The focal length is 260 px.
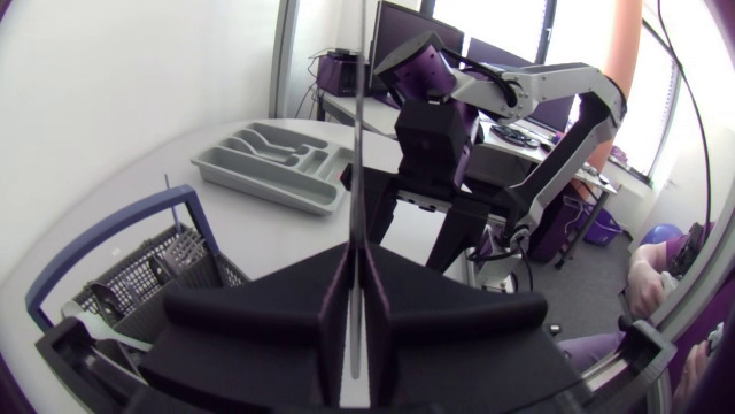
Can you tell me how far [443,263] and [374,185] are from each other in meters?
0.086

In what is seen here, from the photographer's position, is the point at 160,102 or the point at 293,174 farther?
the point at 160,102

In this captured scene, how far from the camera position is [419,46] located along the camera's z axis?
0.649 feet

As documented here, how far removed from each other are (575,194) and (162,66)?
2.221 m

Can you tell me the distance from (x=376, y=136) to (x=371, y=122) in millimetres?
166

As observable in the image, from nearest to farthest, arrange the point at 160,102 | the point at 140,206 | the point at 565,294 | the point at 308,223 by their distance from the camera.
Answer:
1. the point at 140,206
2. the point at 308,223
3. the point at 160,102
4. the point at 565,294

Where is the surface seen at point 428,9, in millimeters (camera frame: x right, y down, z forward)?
(632, -1559, 1834)

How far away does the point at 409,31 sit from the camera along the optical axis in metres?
1.130

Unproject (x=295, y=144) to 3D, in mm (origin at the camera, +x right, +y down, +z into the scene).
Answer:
(-179, -127, 743)

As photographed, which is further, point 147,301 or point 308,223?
point 308,223

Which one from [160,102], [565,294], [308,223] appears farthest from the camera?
[565,294]

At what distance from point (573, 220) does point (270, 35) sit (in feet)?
6.795

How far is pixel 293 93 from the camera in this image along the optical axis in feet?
5.051

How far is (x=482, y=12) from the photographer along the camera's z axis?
1736mm

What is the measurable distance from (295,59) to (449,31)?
3.104 ft

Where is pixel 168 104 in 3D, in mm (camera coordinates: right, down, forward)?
(-607, -269, 646)

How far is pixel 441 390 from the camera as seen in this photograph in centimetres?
2.8

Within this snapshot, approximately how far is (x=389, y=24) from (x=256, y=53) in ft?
2.106

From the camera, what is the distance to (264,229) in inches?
18.15

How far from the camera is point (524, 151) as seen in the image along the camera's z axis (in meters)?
1.220

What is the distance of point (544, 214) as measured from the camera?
142.8 cm

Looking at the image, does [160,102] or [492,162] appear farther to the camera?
[492,162]

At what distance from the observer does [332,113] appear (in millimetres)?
1375
